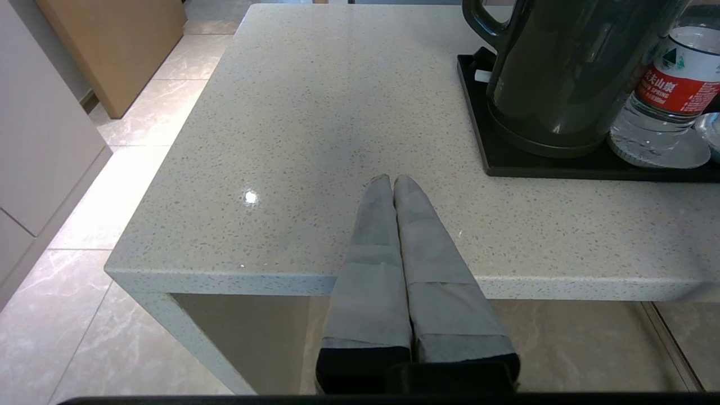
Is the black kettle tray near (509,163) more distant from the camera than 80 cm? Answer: No
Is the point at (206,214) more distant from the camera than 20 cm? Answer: Yes
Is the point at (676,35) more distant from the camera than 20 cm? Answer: Yes
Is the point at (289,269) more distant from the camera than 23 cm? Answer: Yes
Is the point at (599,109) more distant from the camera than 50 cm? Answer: No
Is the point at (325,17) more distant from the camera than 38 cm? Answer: Yes
